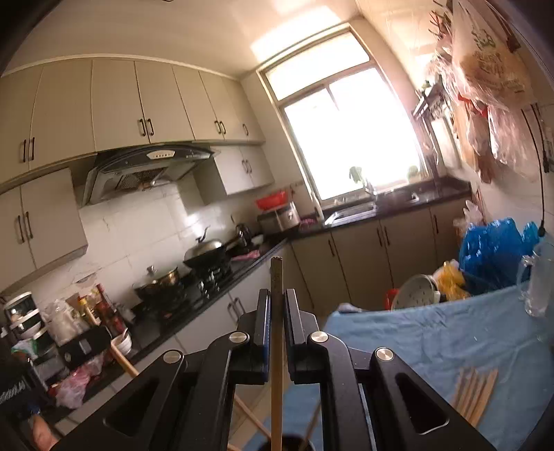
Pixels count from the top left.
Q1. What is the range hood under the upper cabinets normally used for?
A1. It is used to draw away smoke, steam and smells from cooking.

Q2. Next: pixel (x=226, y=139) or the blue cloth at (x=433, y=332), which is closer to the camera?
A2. The nearer one is the blue cloth at (x=433, y=332).

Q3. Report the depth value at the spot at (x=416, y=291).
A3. Depth: 74 cm.

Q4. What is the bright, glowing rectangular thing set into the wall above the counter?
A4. It is a window with daylight coming through it.

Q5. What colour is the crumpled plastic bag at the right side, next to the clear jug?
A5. Bright blue.

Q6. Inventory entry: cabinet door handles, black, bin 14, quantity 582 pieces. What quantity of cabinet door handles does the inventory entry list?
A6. The entry lists 582 pieces.

